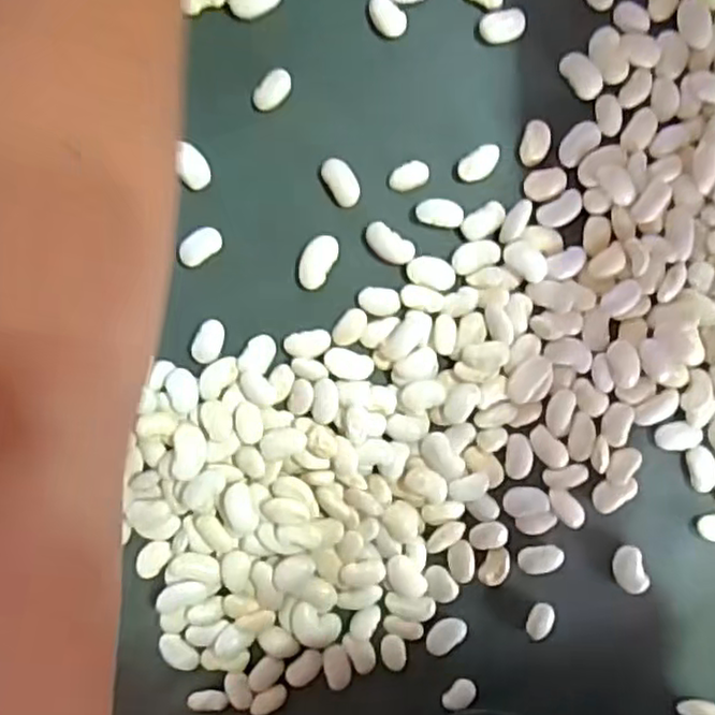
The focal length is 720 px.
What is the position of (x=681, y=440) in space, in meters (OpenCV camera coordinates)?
(0.153, 0.039, 0.343)

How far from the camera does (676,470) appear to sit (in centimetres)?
34.6

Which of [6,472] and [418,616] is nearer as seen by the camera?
[6,472]

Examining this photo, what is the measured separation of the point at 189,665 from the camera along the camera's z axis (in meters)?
0.341

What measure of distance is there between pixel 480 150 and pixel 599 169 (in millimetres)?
54

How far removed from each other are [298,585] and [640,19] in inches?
11.72

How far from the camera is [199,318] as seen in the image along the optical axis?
32.8cm

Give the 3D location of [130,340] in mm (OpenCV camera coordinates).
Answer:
(-63, -5, 201)

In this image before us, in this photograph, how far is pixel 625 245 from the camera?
1.078 feet

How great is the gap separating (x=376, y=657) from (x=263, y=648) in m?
0.054

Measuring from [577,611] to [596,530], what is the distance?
4.0 centimetres

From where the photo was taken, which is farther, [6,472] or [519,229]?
[519,229]

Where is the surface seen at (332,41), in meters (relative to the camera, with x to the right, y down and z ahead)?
(-0.011, -0.140, 0.320)

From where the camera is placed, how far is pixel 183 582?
0.333 metres

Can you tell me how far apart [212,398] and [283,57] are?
15.5 centimetres

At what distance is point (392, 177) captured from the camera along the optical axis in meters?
0.326

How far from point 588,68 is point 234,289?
0.616 ft

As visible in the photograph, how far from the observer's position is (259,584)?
334mm

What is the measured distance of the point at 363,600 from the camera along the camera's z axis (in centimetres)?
33.8

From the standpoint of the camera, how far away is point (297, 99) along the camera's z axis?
0.323m

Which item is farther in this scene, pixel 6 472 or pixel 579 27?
pixel 579 27
